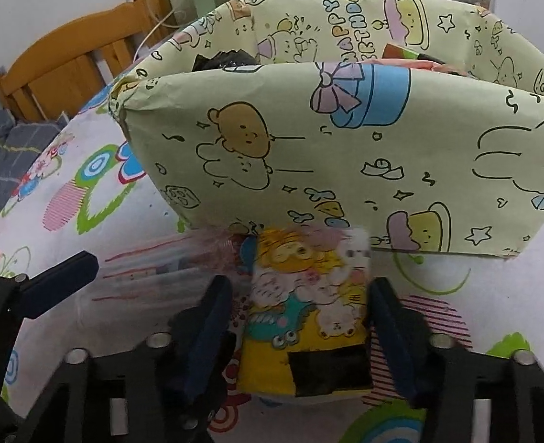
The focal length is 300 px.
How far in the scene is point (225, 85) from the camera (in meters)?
0.08

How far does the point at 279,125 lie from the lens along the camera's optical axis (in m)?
0.09

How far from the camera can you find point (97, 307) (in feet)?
0.50

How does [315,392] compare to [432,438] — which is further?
[315,392]

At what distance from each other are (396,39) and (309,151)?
0.15 m

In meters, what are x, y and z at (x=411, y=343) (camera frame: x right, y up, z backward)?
(0.039, -0.035, -0.072)

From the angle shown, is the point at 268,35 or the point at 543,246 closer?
the point at 543,246

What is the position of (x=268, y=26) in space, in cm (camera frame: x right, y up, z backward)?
(-0.6, 14.7, -18.8)

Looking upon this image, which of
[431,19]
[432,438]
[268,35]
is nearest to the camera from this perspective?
[432,438]

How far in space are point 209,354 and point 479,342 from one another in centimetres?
11.8

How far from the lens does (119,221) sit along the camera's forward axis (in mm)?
193

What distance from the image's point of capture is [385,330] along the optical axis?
9.0 centimetres

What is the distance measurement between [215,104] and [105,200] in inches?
6.77

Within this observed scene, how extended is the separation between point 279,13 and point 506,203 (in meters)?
0.19

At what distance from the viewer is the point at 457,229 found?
11.1 centimetres

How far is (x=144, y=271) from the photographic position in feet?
0.53

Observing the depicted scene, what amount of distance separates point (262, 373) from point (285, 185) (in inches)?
2.83

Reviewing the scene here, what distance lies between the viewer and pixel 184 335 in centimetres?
8.2

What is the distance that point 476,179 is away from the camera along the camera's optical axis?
3.35 inches

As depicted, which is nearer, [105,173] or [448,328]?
[448,328]

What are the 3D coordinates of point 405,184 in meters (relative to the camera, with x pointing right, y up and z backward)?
(0.048, 0.013, -0.097)

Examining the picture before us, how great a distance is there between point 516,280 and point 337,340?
0.351 ft

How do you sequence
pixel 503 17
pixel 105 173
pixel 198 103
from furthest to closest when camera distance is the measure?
pixel 503 17 → pixel 105 173 → pixel 198 103
